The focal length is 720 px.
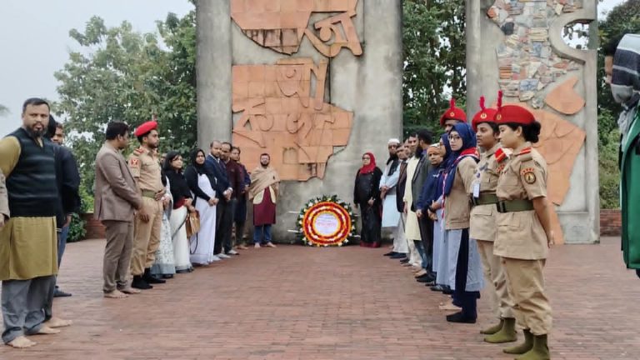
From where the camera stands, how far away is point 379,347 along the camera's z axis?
17.4 ft

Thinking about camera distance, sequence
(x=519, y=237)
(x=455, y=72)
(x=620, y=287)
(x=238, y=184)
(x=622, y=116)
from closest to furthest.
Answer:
(x=622, y=116) → (x=519, y=237) → (x=620, y=287) → (x=238, y=184) → (x=455, y=72)

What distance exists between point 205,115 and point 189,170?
4296 millimetres

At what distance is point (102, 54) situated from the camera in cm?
4509

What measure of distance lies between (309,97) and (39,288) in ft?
31.7

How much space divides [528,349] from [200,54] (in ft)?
38.2

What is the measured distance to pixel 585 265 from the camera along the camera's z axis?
10.7 m

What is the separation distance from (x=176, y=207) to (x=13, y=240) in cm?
455

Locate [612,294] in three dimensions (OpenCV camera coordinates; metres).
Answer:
(3.18, 1.25, 7.83)

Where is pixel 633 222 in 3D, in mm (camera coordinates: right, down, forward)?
(1256, 172, 2879)

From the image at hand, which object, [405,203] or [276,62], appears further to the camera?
[276,62]

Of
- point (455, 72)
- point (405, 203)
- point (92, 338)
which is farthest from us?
point (455, 72)

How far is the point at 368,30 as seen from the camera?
15047mm

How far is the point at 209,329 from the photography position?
602 cm

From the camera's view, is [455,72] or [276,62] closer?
[276,62]

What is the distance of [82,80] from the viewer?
42688 mm

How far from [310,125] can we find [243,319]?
8731 mm

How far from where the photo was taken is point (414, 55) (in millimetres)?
22844

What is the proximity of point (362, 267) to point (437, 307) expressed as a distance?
3532mm

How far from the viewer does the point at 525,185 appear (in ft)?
15.7

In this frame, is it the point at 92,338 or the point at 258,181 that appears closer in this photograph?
the point at 92,338

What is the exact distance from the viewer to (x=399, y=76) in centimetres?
1505

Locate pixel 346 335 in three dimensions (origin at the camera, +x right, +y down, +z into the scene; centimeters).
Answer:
(21, 123, 571)
